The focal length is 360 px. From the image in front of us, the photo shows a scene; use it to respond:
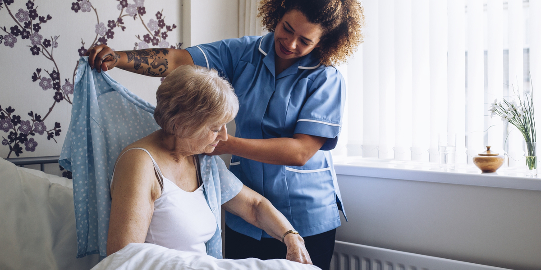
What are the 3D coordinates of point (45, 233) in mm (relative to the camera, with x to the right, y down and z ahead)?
(-743, 327, 1175)

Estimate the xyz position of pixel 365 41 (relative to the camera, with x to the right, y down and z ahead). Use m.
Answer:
(0.55, -0.54, 2.06)

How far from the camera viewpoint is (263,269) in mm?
878

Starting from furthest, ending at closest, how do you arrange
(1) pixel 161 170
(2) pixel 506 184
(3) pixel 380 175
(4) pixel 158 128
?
(3) pixel 380 175, (2) pixel 506 184, (4) pixel 158 128, (1) pixel 161 170

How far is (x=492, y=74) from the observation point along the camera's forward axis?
1.75m

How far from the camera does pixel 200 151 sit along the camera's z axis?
3.90 ft

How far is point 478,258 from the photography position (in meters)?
1.67

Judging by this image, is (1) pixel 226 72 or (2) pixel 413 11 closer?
(1) pixel 226 72

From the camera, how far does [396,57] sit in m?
1.95

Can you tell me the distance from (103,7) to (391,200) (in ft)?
5.67

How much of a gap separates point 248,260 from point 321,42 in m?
0.94

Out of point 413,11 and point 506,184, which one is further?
point 413,11

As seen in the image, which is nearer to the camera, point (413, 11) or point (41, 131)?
point (41, 131)

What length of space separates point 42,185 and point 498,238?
1.91 m

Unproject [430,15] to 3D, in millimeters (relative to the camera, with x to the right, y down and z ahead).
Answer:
(840, -631, 1868)

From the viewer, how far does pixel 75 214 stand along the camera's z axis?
121cm

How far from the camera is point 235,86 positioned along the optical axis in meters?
1.53

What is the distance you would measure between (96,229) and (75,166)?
214mm

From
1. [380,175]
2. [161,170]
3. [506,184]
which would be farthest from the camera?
[380,175]

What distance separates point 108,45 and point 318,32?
1.05 meters

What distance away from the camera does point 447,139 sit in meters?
1.80

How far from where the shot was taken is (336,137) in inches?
55.3

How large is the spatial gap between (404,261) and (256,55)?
48.1 inches
